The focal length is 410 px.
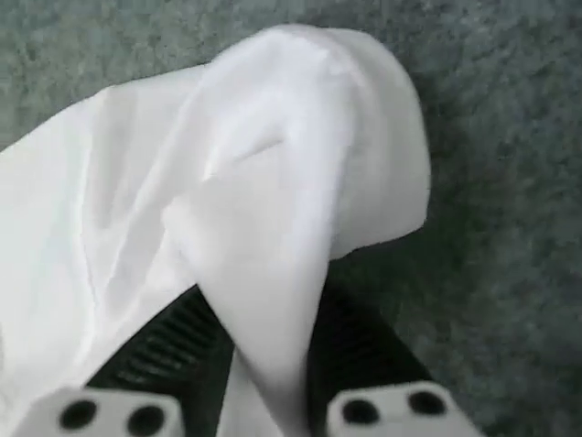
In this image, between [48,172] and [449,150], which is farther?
[48,172]

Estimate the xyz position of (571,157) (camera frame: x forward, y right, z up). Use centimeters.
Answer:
(11.3, 7.6, 1.7)

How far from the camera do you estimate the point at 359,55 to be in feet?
0.354

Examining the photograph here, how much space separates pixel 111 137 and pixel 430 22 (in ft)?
0.352

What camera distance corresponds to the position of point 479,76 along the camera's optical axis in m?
0.119

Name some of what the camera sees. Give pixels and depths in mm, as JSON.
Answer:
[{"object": "white cloth", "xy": [274, 210], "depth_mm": 116}]

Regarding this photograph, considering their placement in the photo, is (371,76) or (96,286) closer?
(371,76)

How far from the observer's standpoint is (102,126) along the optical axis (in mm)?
140

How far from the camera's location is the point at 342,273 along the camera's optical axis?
132mm

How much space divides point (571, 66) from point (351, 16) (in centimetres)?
6.3

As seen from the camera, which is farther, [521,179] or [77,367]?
[77,367]

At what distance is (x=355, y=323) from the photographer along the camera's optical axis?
102mm

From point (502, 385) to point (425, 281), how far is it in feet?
0.117

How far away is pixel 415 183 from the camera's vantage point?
0.371ft

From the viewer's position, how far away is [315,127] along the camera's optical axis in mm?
110

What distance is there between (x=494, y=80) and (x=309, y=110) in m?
0.054

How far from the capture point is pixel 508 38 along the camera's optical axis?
0.116 meters

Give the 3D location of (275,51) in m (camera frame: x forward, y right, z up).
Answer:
(0.115, -0.004, 0.046)
